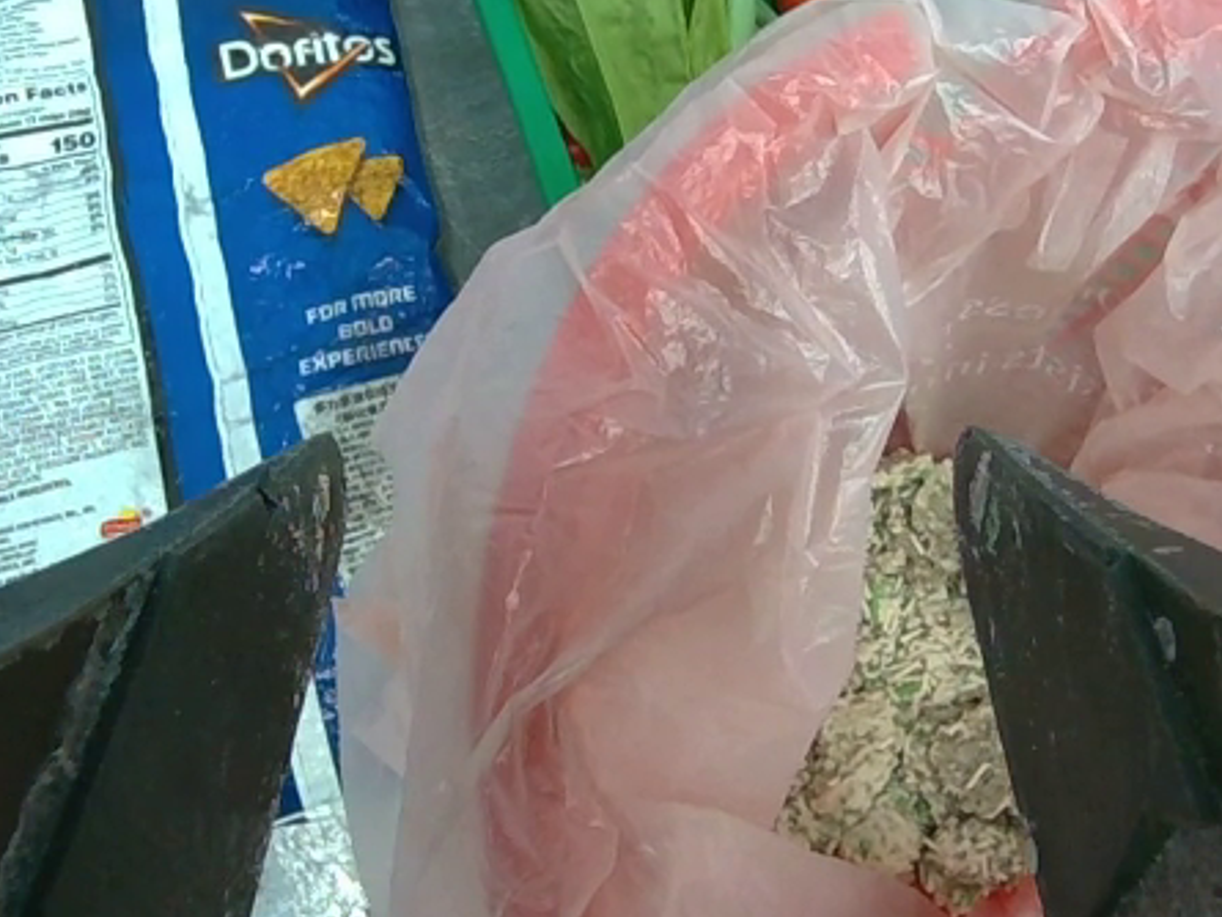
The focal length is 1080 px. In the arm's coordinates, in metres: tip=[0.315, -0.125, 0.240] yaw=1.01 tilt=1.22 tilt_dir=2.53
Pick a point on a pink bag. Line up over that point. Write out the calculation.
Pink bag: pixel (866, 297)
Spot straight below the gripper: (639, 477)
Gap right in the picture ≈ 0.040 m
Gap up in the picture ≈ 0.034 m
Picture right, in the arm's axes = (cos(yaw), sin(yaw)) = (cos(1.01), sin(1.01)) = (0.532, 0.847)
Picture up, in the arm's axes = (-sin(yaw), cos(yaw)) = (-0.847, 0.532)
Move = gap right × picture right + gap up × picture up = 0.040 × (0.532, 0.847) + 0.034 × (-0.847, 0.532) = (-0.008, 0.052) m
Target = tip + move = (0.315, -0.125) + (-0.008, 0.052) = (0.307, -0.073) m
Distance to move = √((-0.008)² + 0.052²) = 0.053 m
Lined up already (within 0.02 m)? 0.053 ≥ 0.02, so no
